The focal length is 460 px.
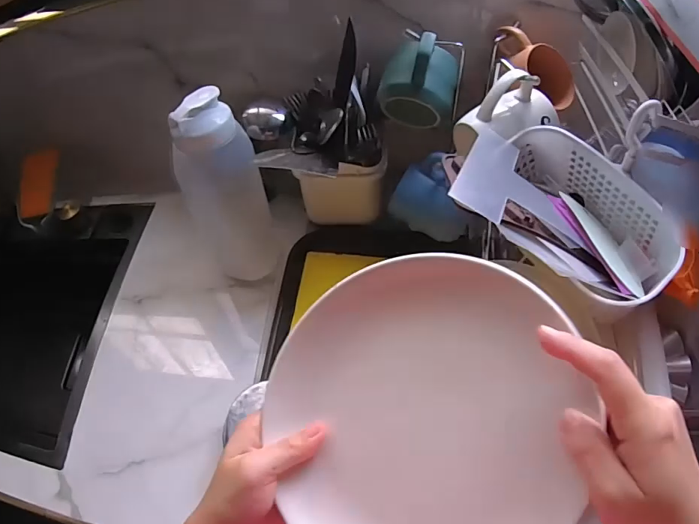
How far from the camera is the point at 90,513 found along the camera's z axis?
0.433m

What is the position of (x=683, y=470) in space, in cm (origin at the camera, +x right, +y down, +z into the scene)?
(15.7, 8.8, 15.4)

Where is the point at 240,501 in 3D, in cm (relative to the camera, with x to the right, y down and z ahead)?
(-6.4, 14.0, 24.0)

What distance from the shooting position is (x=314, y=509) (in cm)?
24.8

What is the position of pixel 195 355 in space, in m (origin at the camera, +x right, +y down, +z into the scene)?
(-0.198, 0.117, 0.560)

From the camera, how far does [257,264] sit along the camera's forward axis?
0.606m

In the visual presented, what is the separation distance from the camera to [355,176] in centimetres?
57.8

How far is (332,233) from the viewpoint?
677mm

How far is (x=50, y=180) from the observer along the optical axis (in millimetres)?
660

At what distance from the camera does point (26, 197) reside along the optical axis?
66.5 cm

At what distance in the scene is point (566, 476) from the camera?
0.647ft

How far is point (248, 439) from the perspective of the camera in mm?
269
